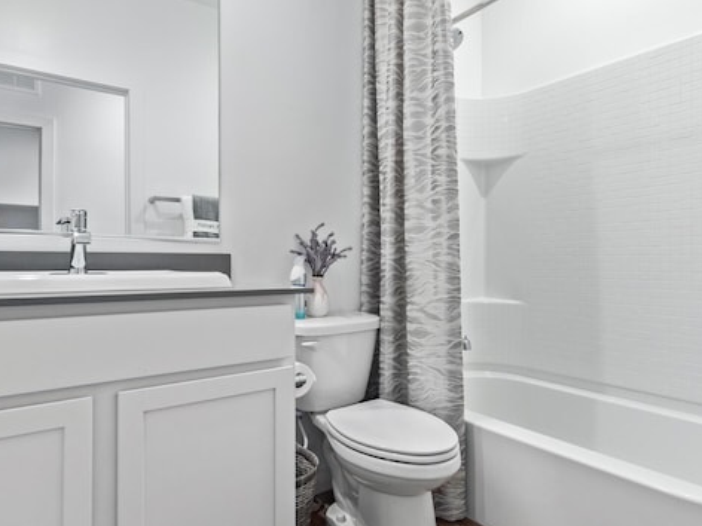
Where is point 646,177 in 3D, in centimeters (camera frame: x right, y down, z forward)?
(114, -33, 193)

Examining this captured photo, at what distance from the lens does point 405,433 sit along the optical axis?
4.67 ft

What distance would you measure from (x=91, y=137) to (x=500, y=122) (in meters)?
1.87

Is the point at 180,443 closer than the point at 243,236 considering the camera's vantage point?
Yes

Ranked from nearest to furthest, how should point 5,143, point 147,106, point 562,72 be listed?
1. point 5,143
2. point 147,106
3. point 562,72

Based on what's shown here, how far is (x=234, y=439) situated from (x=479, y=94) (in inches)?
84.5

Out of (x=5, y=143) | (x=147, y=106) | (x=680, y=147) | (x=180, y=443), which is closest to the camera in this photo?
(x=180, y=443)

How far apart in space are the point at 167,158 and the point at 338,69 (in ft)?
2.71

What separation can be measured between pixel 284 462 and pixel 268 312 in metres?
0.39

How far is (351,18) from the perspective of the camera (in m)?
1.99

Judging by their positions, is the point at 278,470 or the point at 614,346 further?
the point at 614,346

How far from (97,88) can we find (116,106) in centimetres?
7

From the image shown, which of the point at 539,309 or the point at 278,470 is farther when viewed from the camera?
the point at 539,309

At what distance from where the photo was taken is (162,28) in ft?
5.10

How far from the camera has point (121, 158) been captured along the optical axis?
1478mm

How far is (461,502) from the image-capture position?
1.68 meters

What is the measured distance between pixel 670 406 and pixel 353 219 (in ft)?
4.53

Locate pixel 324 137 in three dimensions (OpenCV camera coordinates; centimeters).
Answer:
(-11, -51, 190)

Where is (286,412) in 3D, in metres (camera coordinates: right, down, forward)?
(-0.17, 0.39, 1.20)

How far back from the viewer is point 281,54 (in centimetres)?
178

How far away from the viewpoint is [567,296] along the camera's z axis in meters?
2.15

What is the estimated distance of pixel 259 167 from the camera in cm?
172

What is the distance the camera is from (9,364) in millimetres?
817
